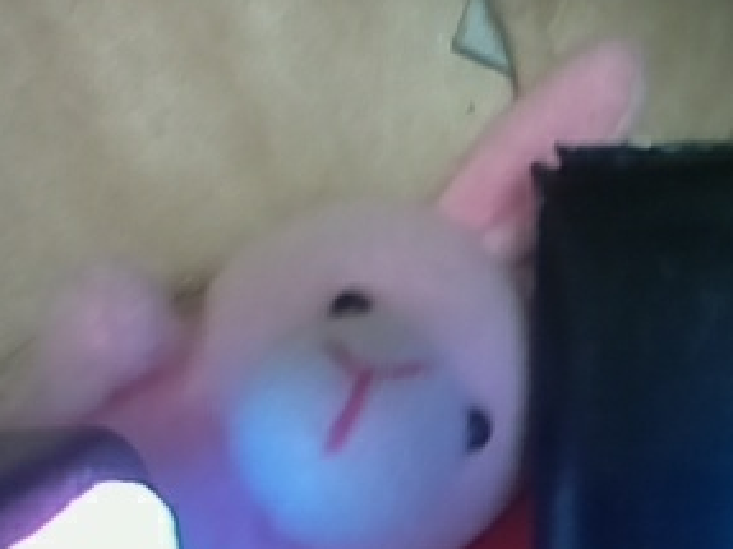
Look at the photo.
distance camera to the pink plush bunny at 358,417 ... 71mm
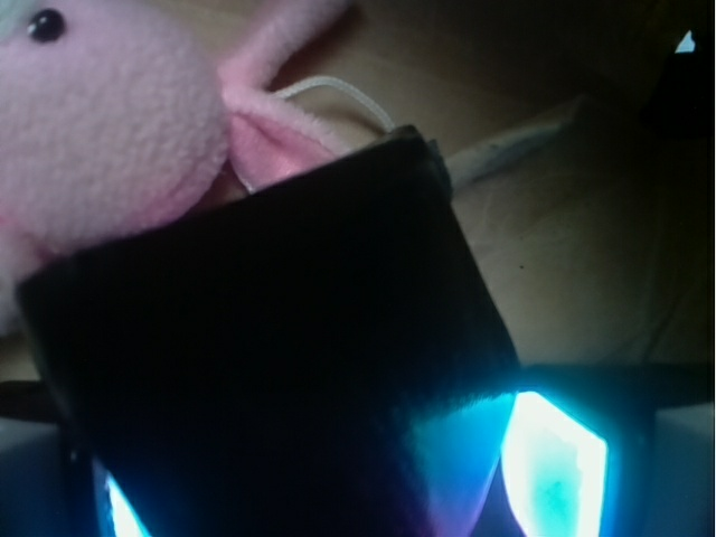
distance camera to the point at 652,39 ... 61mm
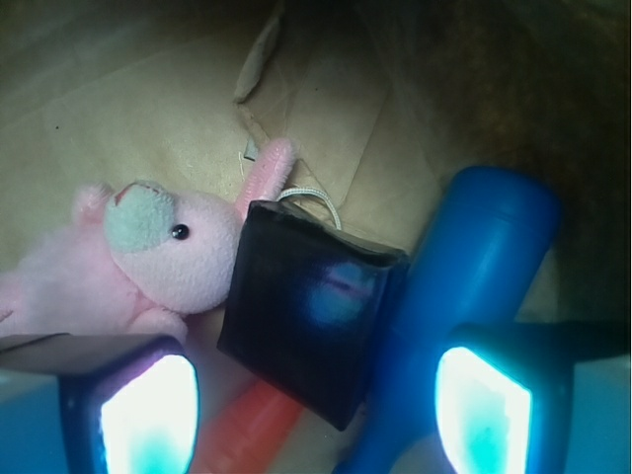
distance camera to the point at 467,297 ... 84mm
